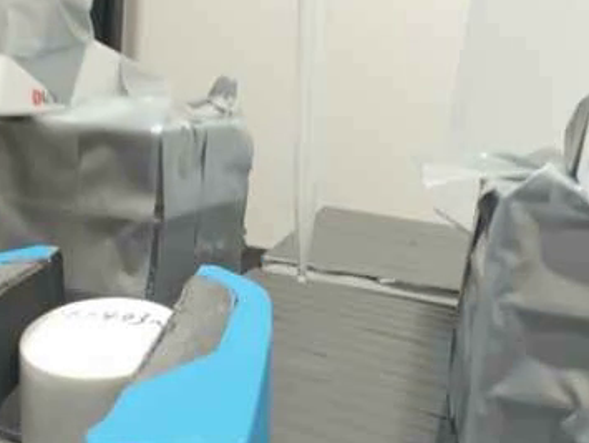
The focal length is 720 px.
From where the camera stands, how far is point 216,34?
112.6 centimetres

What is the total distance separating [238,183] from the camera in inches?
15.67

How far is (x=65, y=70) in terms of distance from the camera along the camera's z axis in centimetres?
35.3

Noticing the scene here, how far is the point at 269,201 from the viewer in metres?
1.14

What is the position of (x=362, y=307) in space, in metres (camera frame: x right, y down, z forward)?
(0.044, 0.056, 0.467)

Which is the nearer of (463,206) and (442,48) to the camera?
(463,206)

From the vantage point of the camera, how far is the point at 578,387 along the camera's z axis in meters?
0.27

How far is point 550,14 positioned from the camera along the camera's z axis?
15.33 inches

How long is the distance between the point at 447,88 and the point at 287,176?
277 mm

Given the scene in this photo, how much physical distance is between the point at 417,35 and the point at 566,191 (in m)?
0.81

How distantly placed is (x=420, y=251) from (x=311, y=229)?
13.33 inches

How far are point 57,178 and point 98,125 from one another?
0.03m

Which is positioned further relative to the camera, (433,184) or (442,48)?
(442,48)

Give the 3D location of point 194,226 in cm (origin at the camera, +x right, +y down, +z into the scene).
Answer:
(-4.9, 0.2, 35.8)

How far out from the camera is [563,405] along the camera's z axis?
0.899 ft

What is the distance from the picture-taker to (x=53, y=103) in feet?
1.14

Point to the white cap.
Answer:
(87, 359)

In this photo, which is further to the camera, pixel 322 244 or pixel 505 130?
pixel 322 244
